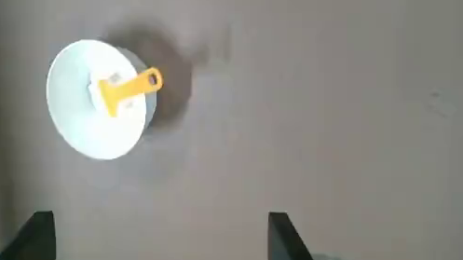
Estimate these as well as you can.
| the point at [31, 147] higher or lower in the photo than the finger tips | higher |
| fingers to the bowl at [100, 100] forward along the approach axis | 23.5 centimeters |
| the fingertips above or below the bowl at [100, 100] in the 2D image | below |
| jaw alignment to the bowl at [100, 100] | left 8.2 centimeters and up 1.6 centimeters |
